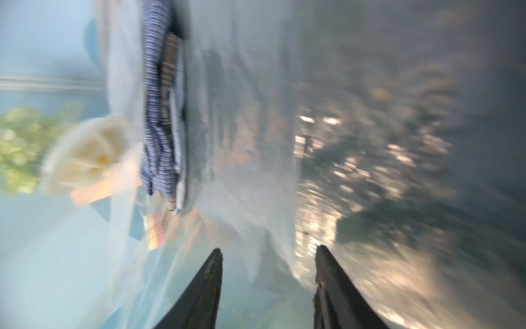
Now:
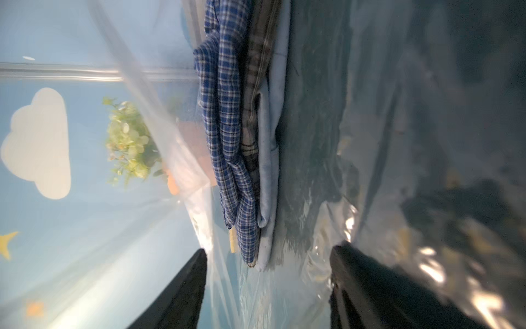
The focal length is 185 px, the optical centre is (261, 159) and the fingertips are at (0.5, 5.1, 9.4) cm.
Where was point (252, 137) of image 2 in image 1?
[167, 114]
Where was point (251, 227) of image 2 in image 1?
[170, 170]
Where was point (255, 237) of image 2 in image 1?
[173, 178]
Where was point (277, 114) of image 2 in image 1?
[181, 102]
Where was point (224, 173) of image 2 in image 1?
[151, 133]
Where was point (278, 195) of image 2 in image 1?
[187, 151]
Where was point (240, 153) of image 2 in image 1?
[160, 123]
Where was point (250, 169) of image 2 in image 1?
[167, 133]
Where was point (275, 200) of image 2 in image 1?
[185, 154]
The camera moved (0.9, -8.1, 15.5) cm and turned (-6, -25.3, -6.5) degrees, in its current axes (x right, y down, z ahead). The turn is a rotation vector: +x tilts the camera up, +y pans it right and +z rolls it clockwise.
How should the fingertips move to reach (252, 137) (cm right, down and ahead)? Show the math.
In image 1: (167, 114)
Lens distortion: small, but non-square pixels can throw off triangulation
Depth ≈ 14.5 cm
Right of the camera = (x - centre x) * depth / focal length = (252 - 261) * 14.5 / 185 = -0.7 cm
Down from the camera = (y - centre y) * depth / focal length = (137 - 159) * 14.5 / 185 = -1.7 cm
Offset = (right, down, depth) - fingertips = (-0.7, -1.7, 14.5) - (0.5, 5.1, 9.4) = (-1.2, -6.8, 5.1) cm
Is that point where the fingertips would close? no
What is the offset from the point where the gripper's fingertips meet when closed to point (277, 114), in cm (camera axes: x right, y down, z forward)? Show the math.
In image 1: (181, 102)
Lens distortion: small, but non-square pixels can throw off triangulation
Depth ≈ 14.4 cm
Right of the camera ≈ 1.3 cm
Down from the camera ≈ -3.3 cm
Offset = (right, down, depth) - fingertips = (1.3, -3.3, 14.4) - (0.5, 5.1, 9.4) = (0.8, -8.4, 5.0) cm
Is that point where the fingertips would close? no
